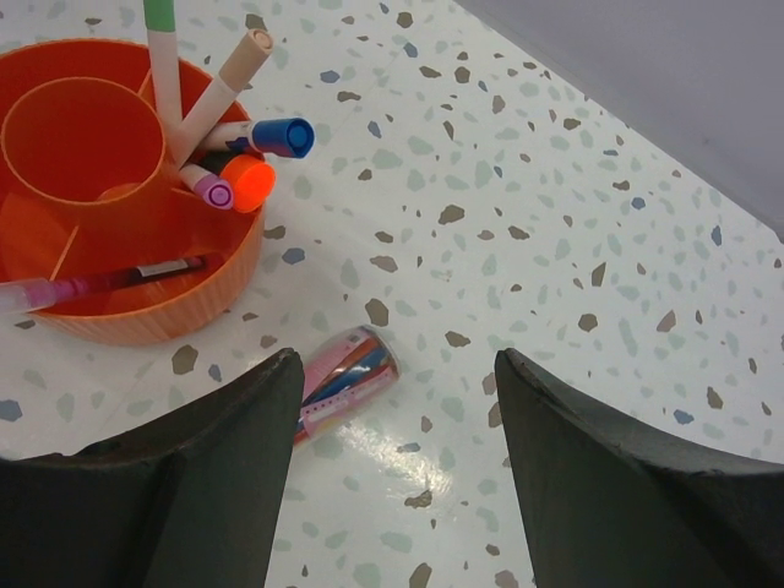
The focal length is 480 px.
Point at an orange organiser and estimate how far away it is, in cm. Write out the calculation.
Location: (91, 164)
Opposite edges: (131, 43), (131, 344)
Apparent size = 344 - 43 = 301 px
True size ≈ 15.7 cm
Depth = focal length × true size / apparent size = 480 × 15.7 / 301 = 25.0 cm
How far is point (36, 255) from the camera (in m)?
0.274
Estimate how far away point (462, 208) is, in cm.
38.7
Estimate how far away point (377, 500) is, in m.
0.310
